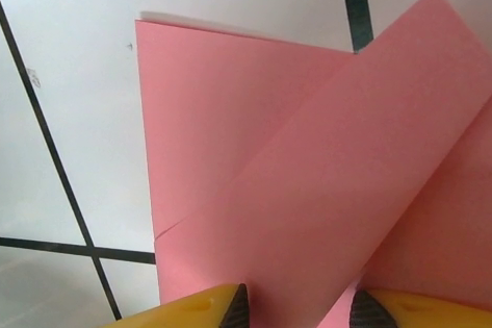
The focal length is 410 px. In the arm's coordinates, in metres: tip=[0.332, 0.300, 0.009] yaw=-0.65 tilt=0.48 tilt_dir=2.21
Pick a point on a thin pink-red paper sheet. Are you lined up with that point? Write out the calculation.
Thin pink-red paper sheet: pixel (292, 152)
Spot straight below the gripper: (309, 303)
Gap right in the picture ~ -0.002 m
Gap up in the picture ~ 0.036 m
Picture right, in the arm's axes = (cos(yaw), sin(yaw)) = (cos(-0.65), sin(-0.65)) = (0.796, -0.605)
Picture up, in the arm's axes = (-sin(yaw), cos(yaw)) = (0.605, 0.796)
Move = gap right * picture right + gap up * picture up = -0.002 * (0.796, -0.605) + 0.036 * (0.605, 0.796) = (0.020, 0.030) m
New position = tip + move = (0.332, 0.300) + (0.020, 0.030) = (0.352, 0.330) m
Length of the move = sqrt(0.020**2 + 0.030**2) = 0.036 m
Lined up (within 0.02 m)? 0.036 >= 0.02, so no
